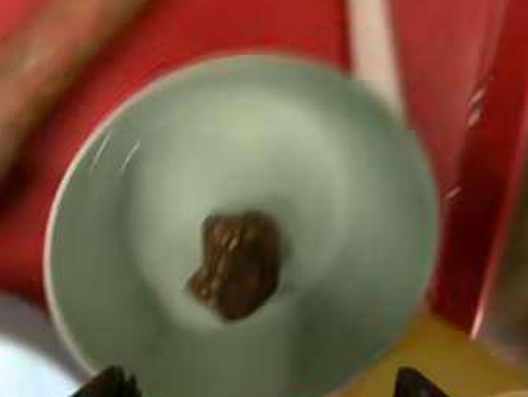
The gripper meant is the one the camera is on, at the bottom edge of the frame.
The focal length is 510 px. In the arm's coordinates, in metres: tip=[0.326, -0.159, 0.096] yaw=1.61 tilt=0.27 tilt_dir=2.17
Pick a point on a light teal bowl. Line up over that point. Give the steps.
Light teal bowl: pixel (253, 134)
Going straight down, the gripper lands at: (200, 222)
Error right in the image ≈ 0.019 m
Error up in the image ≈ 0.032 m
Image right, in the arm's axes = (cos(yaw), sin(yaw)) = (cos(1.61), sin(1.61)) = (-0.039, 0.999)
Image up, in the arm's axes = (-sin(yaw), cos(yaw)) = (-0.999, -0.039)
Move = error right × image right + error up × image up = 0.019 × (-0.039, 0.999) + 0.032 × (-0.999, -0.039) = (-0.033, 0.018) m
New position = tip + move = (0.326, -0.159) + (-0.033, 0.018) = (0.293, -0.141) m
Distance to move = √((-0.033)² + 0.018²) = 0.038 m
Already lined up (within 0.02 m)? 0.038 ≥ 0.02, so no
